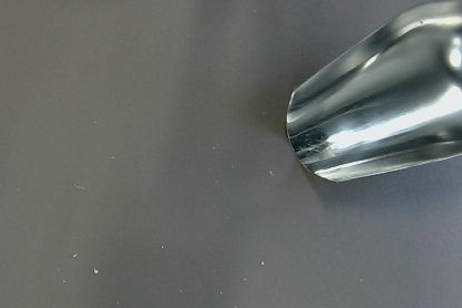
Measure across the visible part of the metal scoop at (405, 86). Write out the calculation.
True span ≈ 9.1 cm
Edges: (390, 22), (424, 163)
Span in pixels = sqrt((424 - 390)^2 + (163 - 22)^2) = 145 px
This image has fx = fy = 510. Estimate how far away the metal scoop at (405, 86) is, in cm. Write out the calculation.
Distance = focal length * true span / span in pixels = 510 * 9.1 / 145 = 32.0 cm
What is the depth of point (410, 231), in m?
0.337
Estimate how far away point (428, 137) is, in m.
0.318
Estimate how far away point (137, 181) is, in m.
0.370
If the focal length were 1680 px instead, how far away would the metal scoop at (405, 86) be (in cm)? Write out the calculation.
Distance = focal length * true span / span in pixels = 1680 * 9.1 / 145 = 105.4 cm
